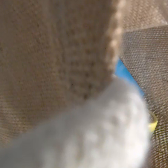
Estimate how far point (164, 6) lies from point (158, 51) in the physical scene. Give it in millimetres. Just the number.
140
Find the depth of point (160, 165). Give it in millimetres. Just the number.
255
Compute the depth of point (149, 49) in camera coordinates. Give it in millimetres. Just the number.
219
